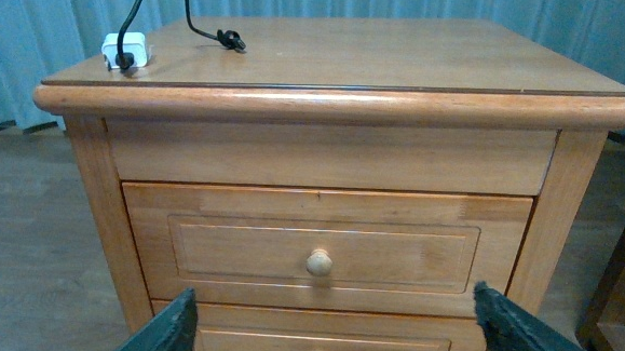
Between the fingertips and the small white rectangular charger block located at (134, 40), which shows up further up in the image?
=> the small white rectangular charger block located at (134, 40)
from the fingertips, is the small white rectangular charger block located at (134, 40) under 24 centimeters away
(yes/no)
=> no
